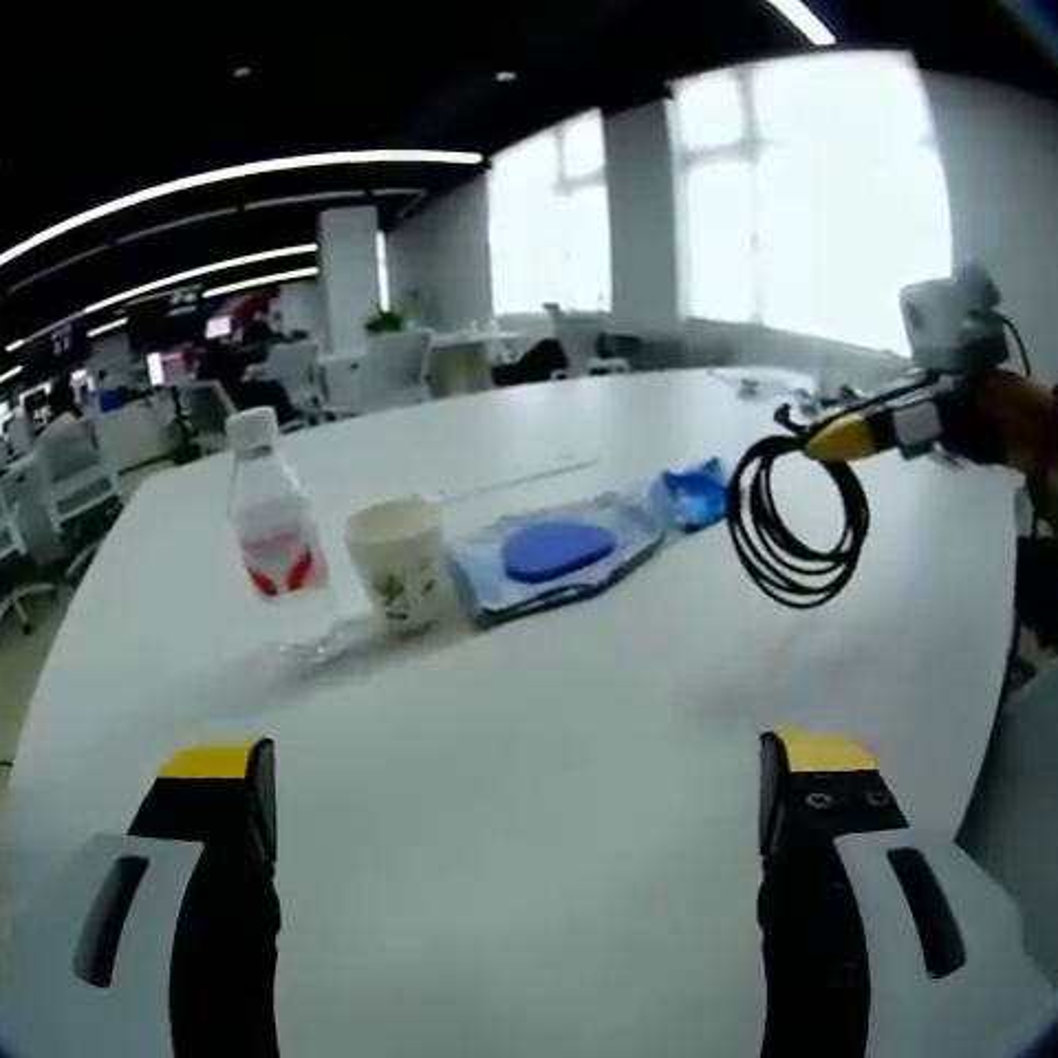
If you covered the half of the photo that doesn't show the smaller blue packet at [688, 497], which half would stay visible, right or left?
right
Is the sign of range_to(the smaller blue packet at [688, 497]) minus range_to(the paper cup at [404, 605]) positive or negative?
positive
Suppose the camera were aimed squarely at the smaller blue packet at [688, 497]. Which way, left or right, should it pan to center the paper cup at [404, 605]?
left
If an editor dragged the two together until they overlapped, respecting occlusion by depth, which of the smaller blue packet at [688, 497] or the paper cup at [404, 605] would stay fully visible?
the paper cup
